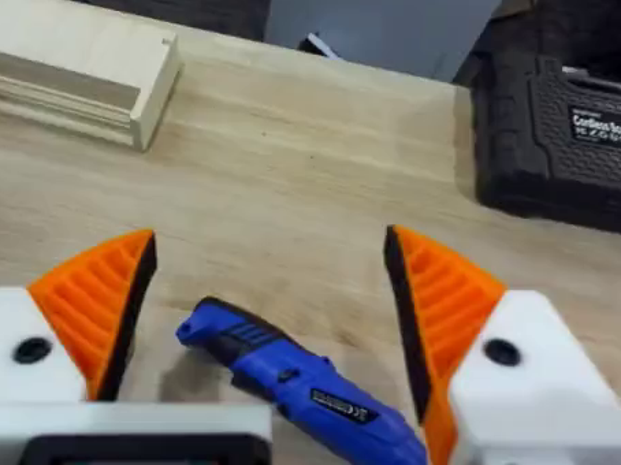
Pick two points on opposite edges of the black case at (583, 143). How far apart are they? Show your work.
Real size ≈ 13.9 cm
Opposite edges: (568, 220), (595, 84)
Size in the image = √((595 − 568)² + (220 − 84)²) = 139 px
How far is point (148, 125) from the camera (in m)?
0.470
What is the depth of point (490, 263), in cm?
46.8
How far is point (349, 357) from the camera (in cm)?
41.6
